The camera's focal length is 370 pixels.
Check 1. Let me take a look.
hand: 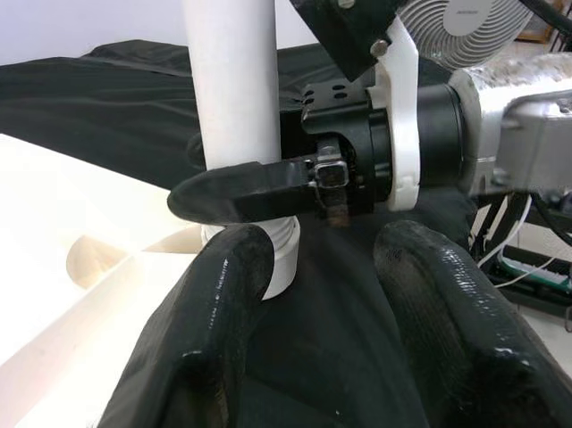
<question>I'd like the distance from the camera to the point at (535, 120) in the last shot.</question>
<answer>13.2 centimetres</answer>
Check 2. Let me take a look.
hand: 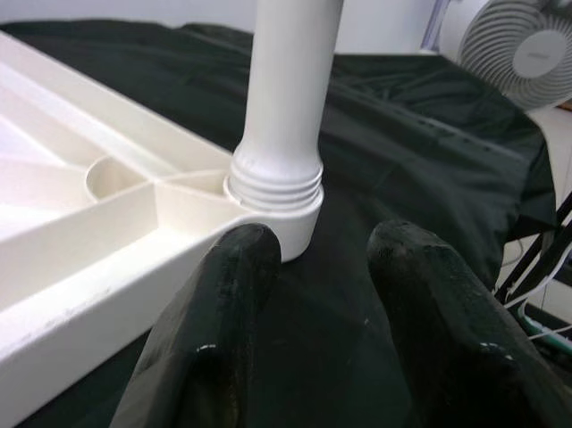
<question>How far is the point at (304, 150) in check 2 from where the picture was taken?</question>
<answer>17.1 centimetres</answer>
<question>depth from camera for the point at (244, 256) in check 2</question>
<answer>7.8 centimetres</answer>
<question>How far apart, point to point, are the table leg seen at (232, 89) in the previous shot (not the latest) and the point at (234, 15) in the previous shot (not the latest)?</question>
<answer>2.6 centimetres</answer>
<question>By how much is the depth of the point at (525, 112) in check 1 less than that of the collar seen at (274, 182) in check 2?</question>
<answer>4.0 centimetres</answer>
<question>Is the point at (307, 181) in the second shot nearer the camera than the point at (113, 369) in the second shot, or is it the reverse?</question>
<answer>the point at (113, 369) in the second shot</answer>
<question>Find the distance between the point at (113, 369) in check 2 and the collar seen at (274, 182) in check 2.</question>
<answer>10.1 centimetres</answer>
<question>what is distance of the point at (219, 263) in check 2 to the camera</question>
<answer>7.3 centimetres</answer>
